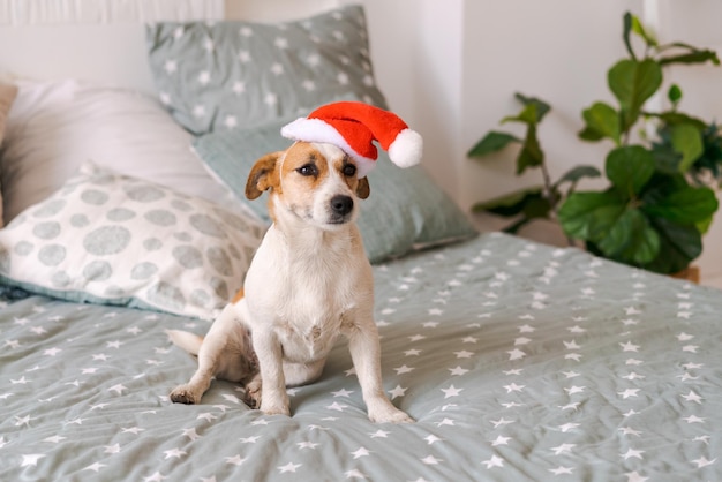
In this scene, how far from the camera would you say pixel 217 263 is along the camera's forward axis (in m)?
1.85

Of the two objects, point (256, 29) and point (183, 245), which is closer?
point (183, 245)

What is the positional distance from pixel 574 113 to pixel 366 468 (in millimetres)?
2299

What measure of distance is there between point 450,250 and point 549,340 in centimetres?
72

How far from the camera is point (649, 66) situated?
8.68 feet

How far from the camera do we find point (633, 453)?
110 centimetres

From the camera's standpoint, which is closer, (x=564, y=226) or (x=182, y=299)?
(x=182, y=299)

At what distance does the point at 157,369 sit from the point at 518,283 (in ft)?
2.93

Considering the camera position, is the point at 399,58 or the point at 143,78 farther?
the point at 399,58

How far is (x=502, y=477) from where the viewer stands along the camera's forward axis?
1.04 metres

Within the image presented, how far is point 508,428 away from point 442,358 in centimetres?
32

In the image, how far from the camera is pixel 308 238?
126cm

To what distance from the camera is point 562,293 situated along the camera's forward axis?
1909mm

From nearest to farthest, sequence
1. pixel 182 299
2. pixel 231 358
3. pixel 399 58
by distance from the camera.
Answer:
1. pixel 231 358
2. pixel 182 299
3. pixel 399 58

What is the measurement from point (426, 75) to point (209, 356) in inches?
73.2

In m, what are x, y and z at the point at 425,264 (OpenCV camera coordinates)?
(0.16, 0.06, 2.13)

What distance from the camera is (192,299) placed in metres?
1.78

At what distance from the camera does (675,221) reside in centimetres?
256

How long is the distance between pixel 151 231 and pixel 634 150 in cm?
141

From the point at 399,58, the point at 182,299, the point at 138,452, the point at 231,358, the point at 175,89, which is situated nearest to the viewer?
the point at 138,452

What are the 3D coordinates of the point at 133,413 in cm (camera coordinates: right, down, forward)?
(-33, 25, 125)

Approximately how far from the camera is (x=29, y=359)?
1.49 metres

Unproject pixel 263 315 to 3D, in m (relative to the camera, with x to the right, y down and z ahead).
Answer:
(-0.14, 0.11, 1.27)
